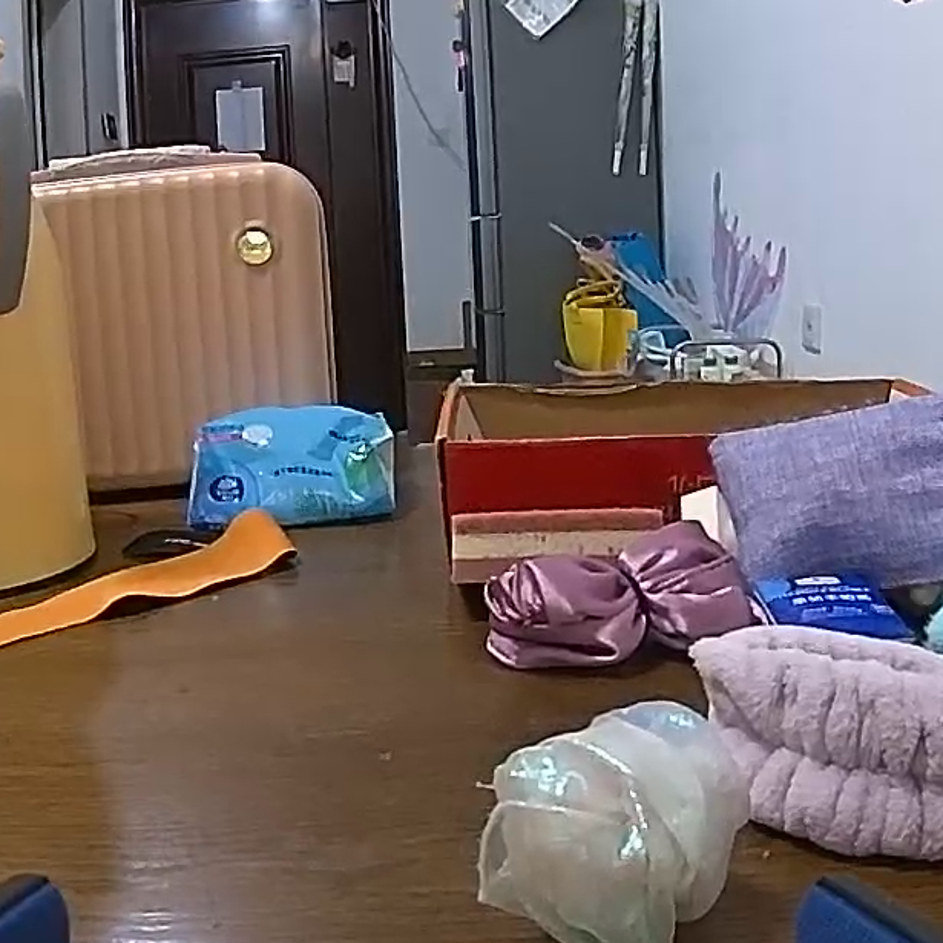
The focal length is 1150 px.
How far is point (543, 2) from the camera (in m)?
3.028
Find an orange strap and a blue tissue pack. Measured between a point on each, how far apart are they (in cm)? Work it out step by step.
Orange strap: pixel (258, 545), depth ≈ 64.7 cm
Blue tissue pack: pixel (301, 462), depth ≈ 71.1 cm
Offset in the image plane ≈ 5.8 cm
Depth offset = 71.1 − 64.7 = 6.4 cm
Distance = √(offset in the image plane² + depth offset²) = √(5.8² + 6.4²) = 8.6 cm
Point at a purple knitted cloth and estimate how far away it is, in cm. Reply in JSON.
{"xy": [905, 489], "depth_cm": 47.3}
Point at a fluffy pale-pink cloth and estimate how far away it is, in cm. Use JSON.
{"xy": [871, 745], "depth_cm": 31.0}
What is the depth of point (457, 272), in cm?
492.9
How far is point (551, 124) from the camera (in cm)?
315.1
